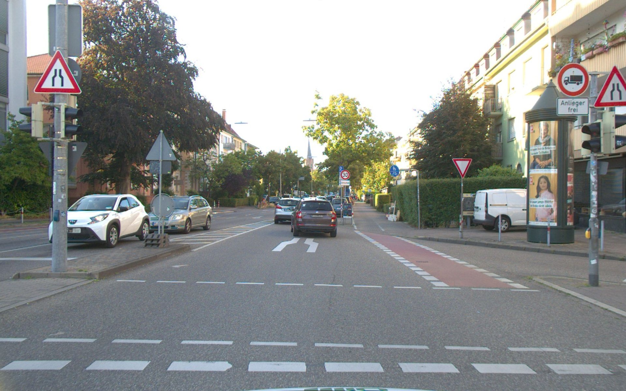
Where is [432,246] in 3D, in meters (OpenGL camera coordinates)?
(3.93, -1.78, -18.09)

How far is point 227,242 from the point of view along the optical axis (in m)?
17.9

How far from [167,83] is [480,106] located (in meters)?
25.1

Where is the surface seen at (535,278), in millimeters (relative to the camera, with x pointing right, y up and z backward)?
(4705, -1783, -11413)

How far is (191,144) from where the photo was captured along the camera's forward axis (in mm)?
43080

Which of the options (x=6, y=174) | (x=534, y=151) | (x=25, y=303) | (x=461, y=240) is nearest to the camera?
(x=25, y=303)

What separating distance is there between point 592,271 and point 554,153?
6841 mm

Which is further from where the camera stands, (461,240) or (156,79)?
(156,79)

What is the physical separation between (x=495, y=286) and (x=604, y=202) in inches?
625

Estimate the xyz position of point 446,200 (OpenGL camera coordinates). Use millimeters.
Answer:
(6524, -395, -26846)

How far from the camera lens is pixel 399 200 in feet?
114

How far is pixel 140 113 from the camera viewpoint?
42.1 meters

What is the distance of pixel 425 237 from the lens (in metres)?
21.8

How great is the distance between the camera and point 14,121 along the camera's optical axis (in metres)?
39.7

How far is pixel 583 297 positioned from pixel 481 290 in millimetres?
1601

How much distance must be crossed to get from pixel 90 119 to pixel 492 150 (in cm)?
2829

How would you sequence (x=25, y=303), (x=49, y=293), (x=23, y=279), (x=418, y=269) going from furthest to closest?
(x=418, y=269), (x=23, y=279), (x=49, y=293), (x=25, y=303)

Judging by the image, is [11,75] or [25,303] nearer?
[25,303]

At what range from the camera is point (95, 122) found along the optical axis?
37722 mm

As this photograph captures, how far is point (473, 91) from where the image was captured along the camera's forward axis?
38.2 m

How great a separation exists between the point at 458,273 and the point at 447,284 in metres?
1.64

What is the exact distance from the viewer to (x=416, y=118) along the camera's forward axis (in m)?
39.6

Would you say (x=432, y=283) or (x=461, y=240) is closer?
(x=432, y=283)
